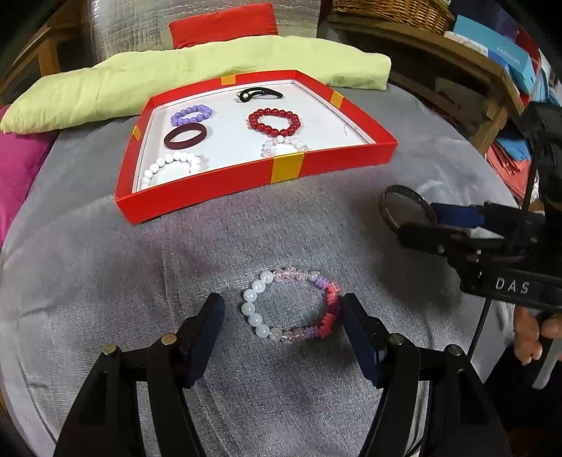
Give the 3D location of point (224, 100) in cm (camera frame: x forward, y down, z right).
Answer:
(26.9, -21.4, -8.4)

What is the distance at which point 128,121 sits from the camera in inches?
10.12

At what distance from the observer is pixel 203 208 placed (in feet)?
0.523

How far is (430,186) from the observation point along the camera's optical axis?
19.2 centimetres

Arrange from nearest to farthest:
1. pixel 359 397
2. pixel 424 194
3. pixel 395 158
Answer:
pixel 359 397
pixel 424 194
pixel 395 158

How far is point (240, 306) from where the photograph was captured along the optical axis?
12.1 cm

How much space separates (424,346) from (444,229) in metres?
0.079

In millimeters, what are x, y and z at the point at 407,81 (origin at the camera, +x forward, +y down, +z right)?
(592, -666, 527)

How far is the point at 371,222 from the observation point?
0.159m

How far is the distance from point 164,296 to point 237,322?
0.051 m

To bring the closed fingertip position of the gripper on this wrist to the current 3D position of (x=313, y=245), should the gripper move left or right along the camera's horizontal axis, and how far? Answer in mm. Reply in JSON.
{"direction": "right", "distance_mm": 22}

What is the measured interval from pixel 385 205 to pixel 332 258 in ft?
0.230

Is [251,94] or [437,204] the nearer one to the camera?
[437,204]

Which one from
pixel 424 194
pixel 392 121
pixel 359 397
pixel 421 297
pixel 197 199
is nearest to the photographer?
pixel 359 397

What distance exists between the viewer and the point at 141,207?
0.139m

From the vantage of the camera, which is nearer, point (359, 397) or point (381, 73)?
point (359, 397)

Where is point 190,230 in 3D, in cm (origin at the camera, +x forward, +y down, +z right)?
(14.8, -0.8, -6.5)

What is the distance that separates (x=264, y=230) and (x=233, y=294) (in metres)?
0.050

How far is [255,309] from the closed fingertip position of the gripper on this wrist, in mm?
18

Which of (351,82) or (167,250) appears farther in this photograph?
(351,82)

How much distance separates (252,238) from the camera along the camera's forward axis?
0.479ft

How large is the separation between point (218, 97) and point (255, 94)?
63 mm

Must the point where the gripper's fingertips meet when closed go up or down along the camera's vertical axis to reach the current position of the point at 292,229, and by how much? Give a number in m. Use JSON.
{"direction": "up", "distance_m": 0.043}

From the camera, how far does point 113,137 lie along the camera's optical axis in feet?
0.763

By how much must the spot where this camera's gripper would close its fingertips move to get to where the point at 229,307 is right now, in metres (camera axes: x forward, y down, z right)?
(-0.011, 0.004, -0.029)

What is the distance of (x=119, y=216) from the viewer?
0.502 ft

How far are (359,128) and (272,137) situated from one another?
113 millimetres
